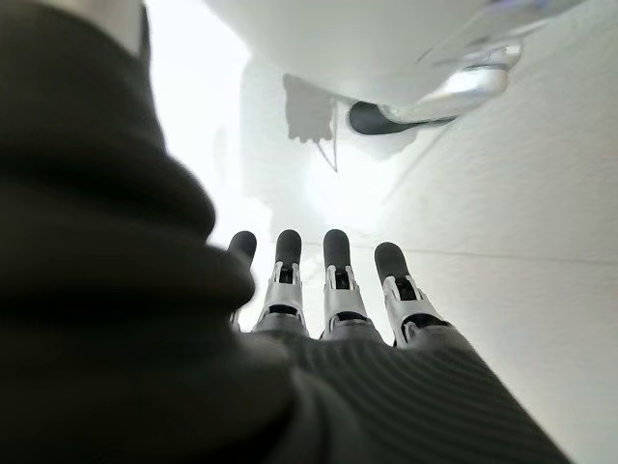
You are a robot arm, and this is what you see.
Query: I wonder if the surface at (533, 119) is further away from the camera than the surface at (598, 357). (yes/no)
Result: no
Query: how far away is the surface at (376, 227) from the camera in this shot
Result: around 547 mm
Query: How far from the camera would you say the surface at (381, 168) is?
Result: around 525 mm
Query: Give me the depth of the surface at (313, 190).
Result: around 555 mm
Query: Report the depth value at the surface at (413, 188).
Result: around 516 mm
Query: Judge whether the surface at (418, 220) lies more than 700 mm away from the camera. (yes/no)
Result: no
